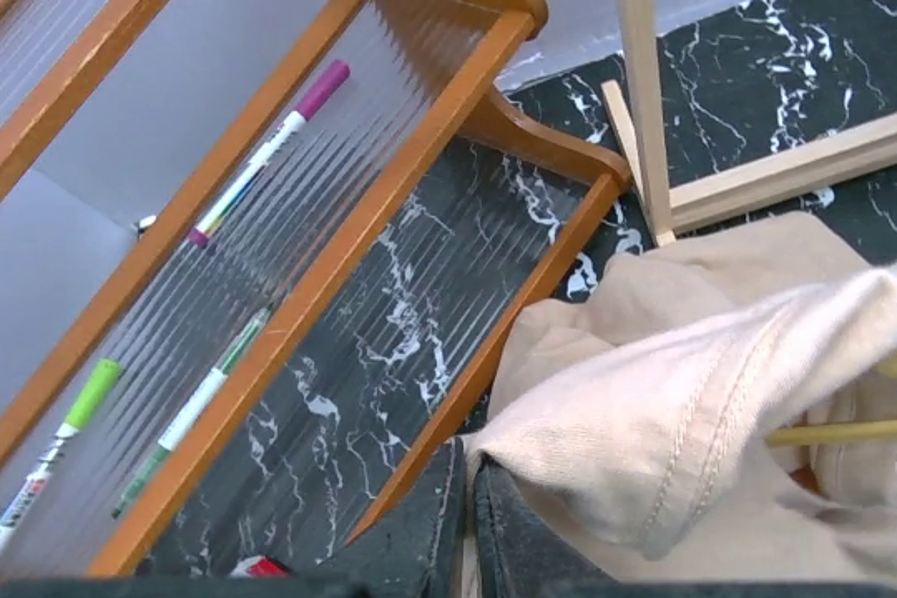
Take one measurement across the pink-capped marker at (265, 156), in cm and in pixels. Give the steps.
True span ≈ 14.3 cm
Endpoints: (193, 243), (344, 63)
Apparent span = √((344 - 193)² + (243 - 63)²) = 235 px
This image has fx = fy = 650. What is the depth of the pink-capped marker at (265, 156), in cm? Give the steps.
Distance from the camera = focal length × true span / apparent span = 650 × 14.3 / 235 = 39.6 cm
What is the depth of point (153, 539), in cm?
32.8
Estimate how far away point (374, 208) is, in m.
0.351
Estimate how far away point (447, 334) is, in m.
0.495
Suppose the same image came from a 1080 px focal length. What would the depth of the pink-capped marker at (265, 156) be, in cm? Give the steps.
Distance from the camera = focal length × true span / apparent span = 1080 × 14.3 / 235 = 65.7 cm
